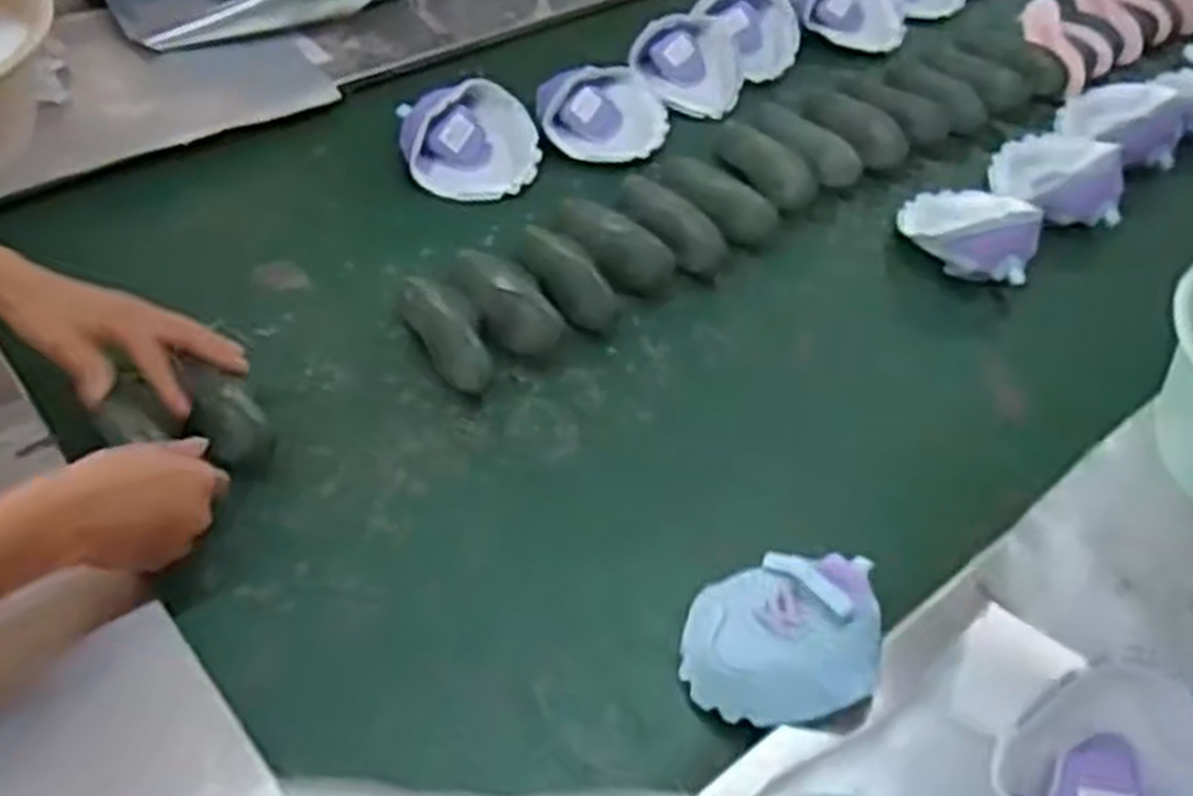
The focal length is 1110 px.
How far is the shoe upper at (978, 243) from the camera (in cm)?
111.1
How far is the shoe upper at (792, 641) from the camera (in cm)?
75.7
